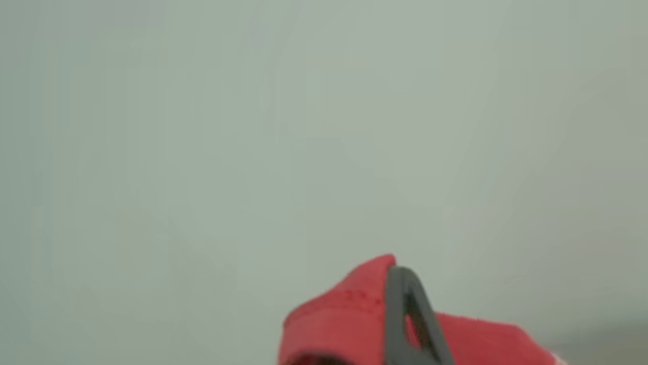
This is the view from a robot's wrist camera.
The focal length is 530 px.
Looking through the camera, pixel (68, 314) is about 492 mm away.
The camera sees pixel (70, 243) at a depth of 483 mm.
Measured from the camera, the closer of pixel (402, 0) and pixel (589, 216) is pixel (402, 0).
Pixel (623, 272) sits 1037 mm from the camera.
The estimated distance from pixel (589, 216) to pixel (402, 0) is 556 mm.
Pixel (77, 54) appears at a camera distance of 463 mm.
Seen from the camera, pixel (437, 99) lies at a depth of 678 mm.
